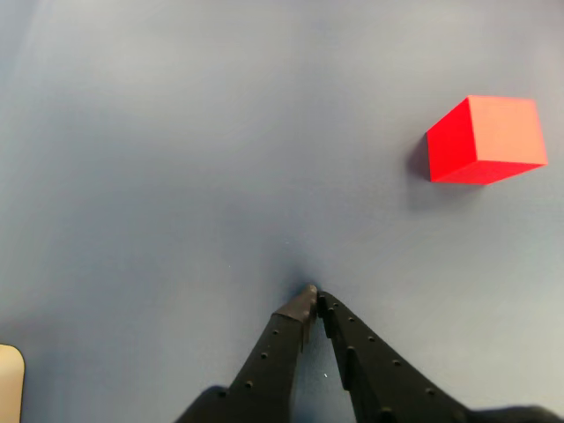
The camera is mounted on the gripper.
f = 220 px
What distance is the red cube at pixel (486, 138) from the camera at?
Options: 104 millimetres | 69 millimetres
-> 104 millimetres
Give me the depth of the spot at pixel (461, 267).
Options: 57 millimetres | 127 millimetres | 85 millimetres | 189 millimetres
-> 127 millimetres
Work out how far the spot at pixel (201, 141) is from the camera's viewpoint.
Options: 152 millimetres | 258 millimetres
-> 152 millimetres
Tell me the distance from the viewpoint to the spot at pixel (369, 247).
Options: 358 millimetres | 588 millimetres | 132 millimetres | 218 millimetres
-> 132 millimetres
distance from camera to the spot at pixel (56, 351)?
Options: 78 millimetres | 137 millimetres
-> 137 millimetres
